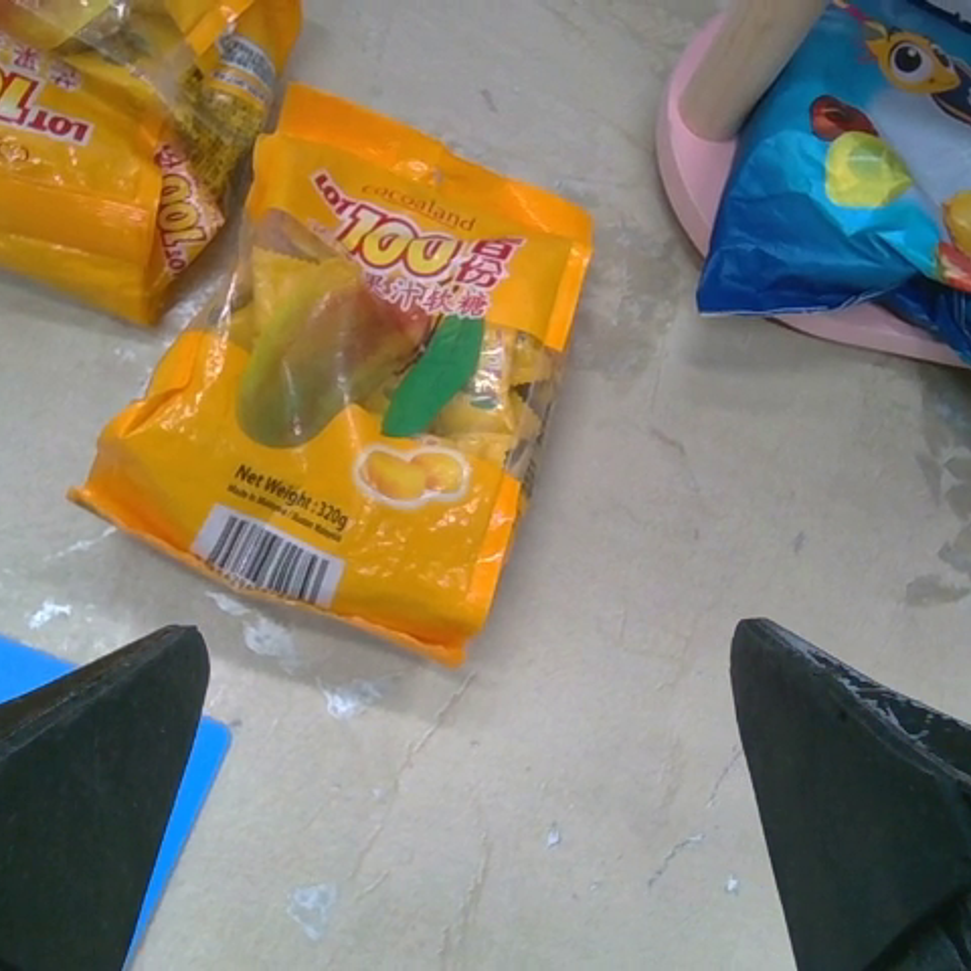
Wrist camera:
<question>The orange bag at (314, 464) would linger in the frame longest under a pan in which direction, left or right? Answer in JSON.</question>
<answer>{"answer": "left"}</answer>
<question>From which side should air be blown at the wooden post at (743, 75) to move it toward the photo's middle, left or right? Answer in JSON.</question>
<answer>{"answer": "right"}</answer>
